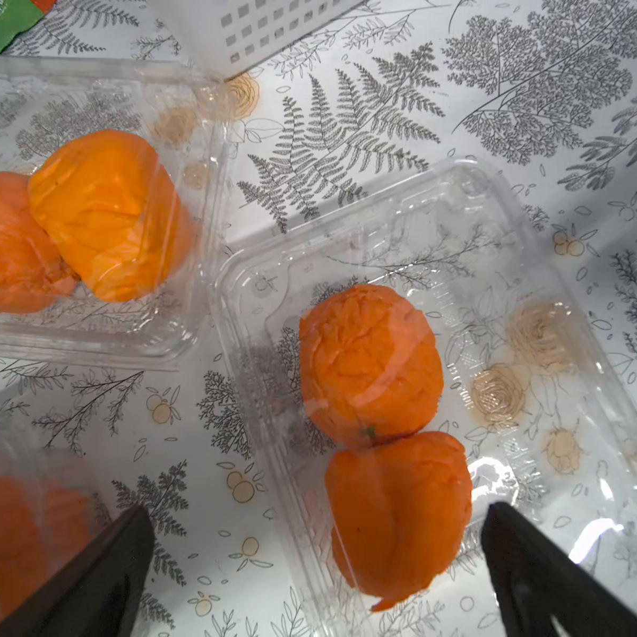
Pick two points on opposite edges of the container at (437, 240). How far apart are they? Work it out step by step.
Real span ≈ 18.4 cm
Edges: (282, 520), (614, 376)
Span in the image = sqrt((614 - 282)^2 + (520 - 376)^2) = 362 px
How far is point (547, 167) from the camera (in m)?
0.212
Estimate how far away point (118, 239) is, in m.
0.156
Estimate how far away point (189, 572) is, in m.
0.178
